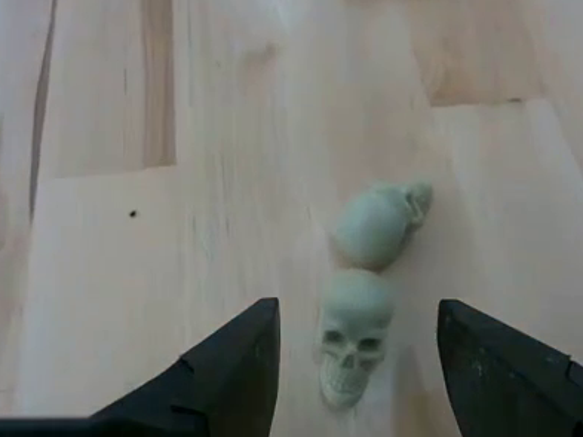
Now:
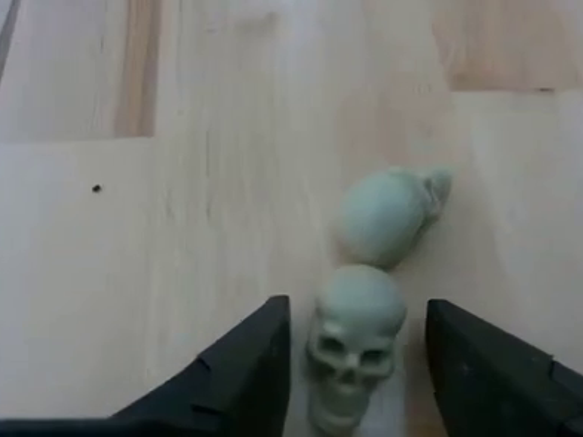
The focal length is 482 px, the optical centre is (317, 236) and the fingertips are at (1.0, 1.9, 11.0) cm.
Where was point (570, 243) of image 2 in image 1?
[538, 238]
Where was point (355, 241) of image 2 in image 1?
[350, 249]
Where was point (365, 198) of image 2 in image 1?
[357, 212]
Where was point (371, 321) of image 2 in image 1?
[365, 315]
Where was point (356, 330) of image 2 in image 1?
[353, 323]
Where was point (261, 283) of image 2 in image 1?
[275, 288]
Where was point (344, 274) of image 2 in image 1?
[342, 277]
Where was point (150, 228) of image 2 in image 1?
[179, 245]
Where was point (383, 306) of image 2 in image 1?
[374, 303]
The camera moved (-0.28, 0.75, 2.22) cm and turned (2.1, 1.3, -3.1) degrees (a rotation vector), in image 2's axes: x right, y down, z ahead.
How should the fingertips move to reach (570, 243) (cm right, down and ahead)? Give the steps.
Same point in image 1: (538, 238)
Lens distortion: small
With the camera's turn undone = (538, 238) rotated by (-2.1, -1.3, 3.1) degrees = (524, 267)
Parallax in x = 524 - 570 = -46 px
Pixels from centre = 524 - 317 = 207 px
Depth = (focal length × move right - pixels from centre × move ahead) / parallax = (482 × (-0.28) - 207 × 2.22) / (-46) = (-134.96 - 459.54) / (-46) = -594.5 / (-46) = 12.9 cm
Right of the camera = (x - centre x) × depth / focal length = (570 - 317) × 12.9 / 482 = 6.8 cm
Down from the camera = (y - centre y) × depth / focal length = (243 - 236) × 12.9 / 482 = 0.2 cm
From the fingertips = (right, down, depth) - fingertips = (6.8, 0.2, 12.9) - (1.0, 1.9, 11.0) = (5.8, -1.7, 1.9) cm
Between the fingers? no
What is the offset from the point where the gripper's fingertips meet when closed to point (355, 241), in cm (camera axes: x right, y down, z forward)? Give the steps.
Same point in image 1: (350, 249)
Lens distortion: small
With the camera's turn undone = (350, 249) rotated by (-2.1, -1.3, 3.1) degrees = (338, 268)
Parallax in y = 268 - 241 = 27 px
Pixels from centre = 268 - 236 = 32 px
Depth = (focal length × move down - pixels from centre × move ahead) / parallax = (482 × 0.75 - 32 × 2.22) / 27 = (361.5 - 71.04) / 27 = 290.46 / 27 = 10.8 cm
Right of the camera = (x - centre x) × depth / focal length = (355 - 317) × 10.8 / 482 = 0.9 cm
Down from the camera = (y - centre y) × depth / focal length = (241 - 236) × 10.8 / 482 = 0.1 cm
From the fingertips = (right, down, depth) - fingertips = (0.9, 0.1, 10.8) - (1.0, 1.9, 11.0) = (-0.1, -1.8, -0.2) cm
Between the fingers? maybe
